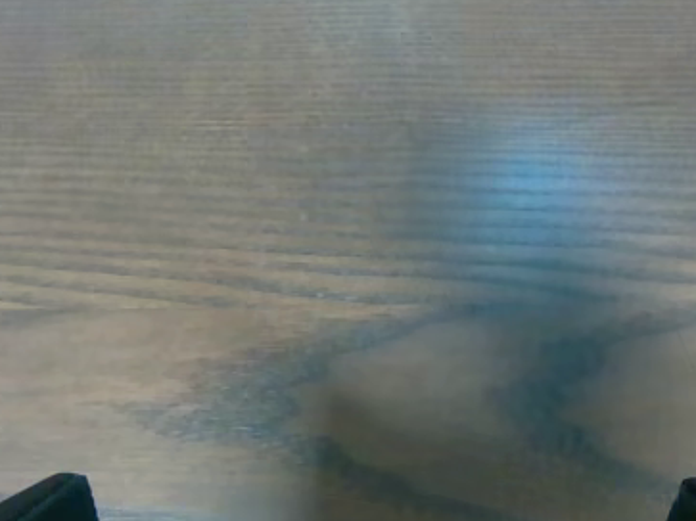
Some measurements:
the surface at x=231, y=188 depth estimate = 242 mm
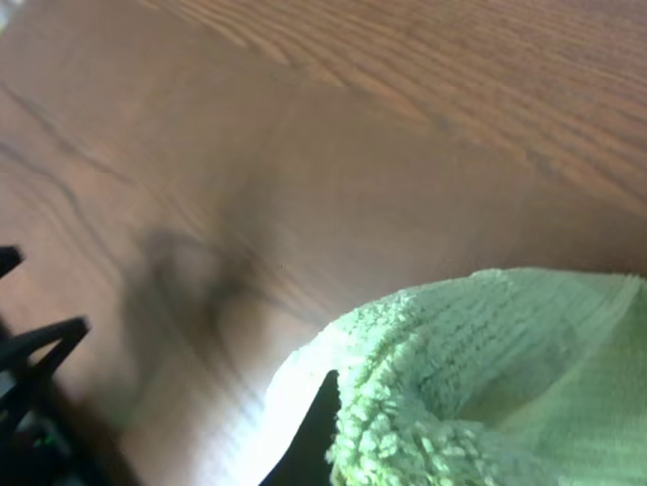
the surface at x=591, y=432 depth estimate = 233 mm
